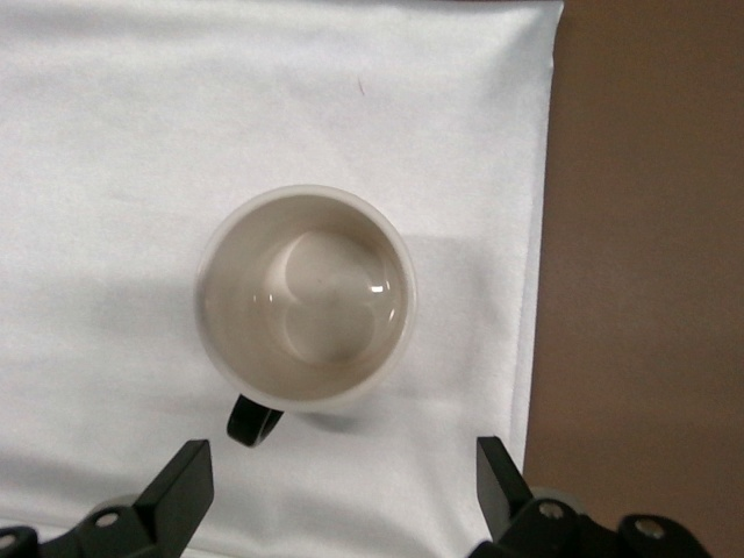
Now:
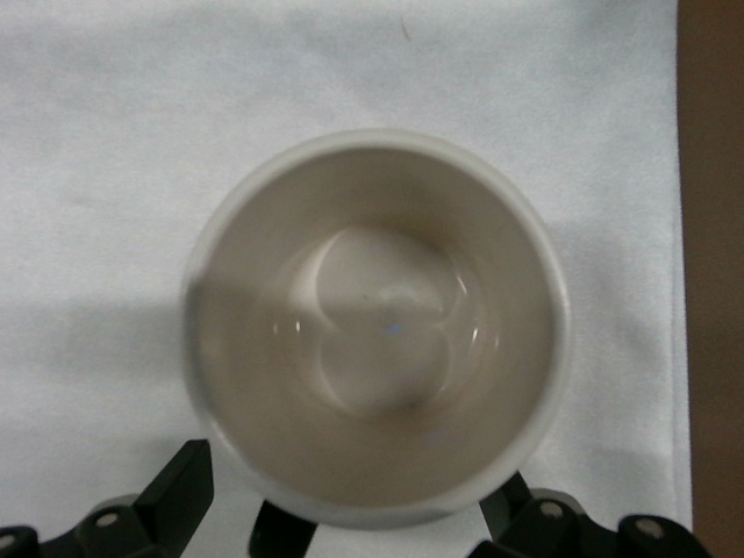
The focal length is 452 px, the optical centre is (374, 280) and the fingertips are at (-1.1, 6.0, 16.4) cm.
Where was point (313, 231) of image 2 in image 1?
[284, 233]
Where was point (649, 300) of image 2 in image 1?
[506, 293]
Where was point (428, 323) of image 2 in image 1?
[361, 302]
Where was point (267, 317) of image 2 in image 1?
[250, 291]
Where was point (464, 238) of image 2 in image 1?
[386, 244]
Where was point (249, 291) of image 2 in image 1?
[236, 271]
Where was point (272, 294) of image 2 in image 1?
[253, 274]
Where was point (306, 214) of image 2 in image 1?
[278, 221]
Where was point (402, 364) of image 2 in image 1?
[341, 328]
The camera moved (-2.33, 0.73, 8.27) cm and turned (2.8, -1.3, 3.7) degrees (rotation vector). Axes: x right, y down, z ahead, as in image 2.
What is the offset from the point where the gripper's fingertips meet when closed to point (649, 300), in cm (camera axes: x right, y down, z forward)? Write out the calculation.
In image 1: (506, 293)
Lens distortion: small
With the camera's turn undone = (506, 293) rotated by (-2.8, 1.3, -3.7) degrees = (519, 306)
Shift in x = 519 - 649 = -130 px
Pixels from centre = 519 - 374 = 145 px
Depth = (focal length * move right - pixels from centre * move ahead) / shift = (452 * (-2.33) - 145 * 8.27) / (-130) = (-1053.16 - 1199.15) / (-130) = -2252.31 / (-130) = 17.3 cm
Right of the camera = (x - centre x) * depth / focal length = (649 - 374) * 17.3 / 452 = 10.5 cm
Down from the camera = (y - centre y) * depth / focal length = (300 - 280) * 17.3 / 452 = 0.8 cm
Offset = (right, down, depth) - fingertips = (10.5, 0.8, 17.3) - (-1.1, 6.0, 16.4) = (11.6, -5.2, 0.9) cm
Is that point where the fingertips would close? no
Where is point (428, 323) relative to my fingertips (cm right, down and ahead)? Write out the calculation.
In image 1: (361, 302)
Lens distortion: small
With the camera's turn undone = (361, 302) rotated by (-2.8, 1.3, -3.7) degrees = (373, 325)
Shift in x = 373 - 428 = -55 px
Pixels from centre = 373 - 374 = -1 px
Depth = (focal length * move right - pixels from centre * move ahead) / shift = (452 * (-2.33) - (-1) * 8.27) / (-55) = (-1053.16 - (-8.27)) / (-55) = -1044.89 / (-55) = 19.0 cm
Right of the camera = (x - centre x) * depth / focal length = (428 - 374) * 19.0 / 452 = 2.3 cm
Down from the camera = (y - centre y) * depth / focal length = (323 - 280) * 19.0 / 452 = 1.8 cm
Offset = (right, down, depth) - fingertips = (2.3, 1.8, 19.0) - (-1.1, 6.0, 16.4) = (3.4, -4.2, 2.6) cm
Is that point where the fingertips would close? no
